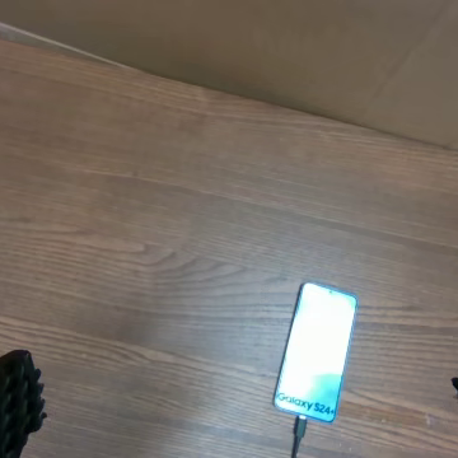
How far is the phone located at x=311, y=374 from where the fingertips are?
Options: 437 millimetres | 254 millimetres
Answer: 437 millimetres
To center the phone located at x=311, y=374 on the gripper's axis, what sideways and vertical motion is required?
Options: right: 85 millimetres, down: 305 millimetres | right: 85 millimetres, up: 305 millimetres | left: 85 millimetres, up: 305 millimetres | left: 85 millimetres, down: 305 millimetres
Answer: right: 85 millimetres, down: 305 millimetres
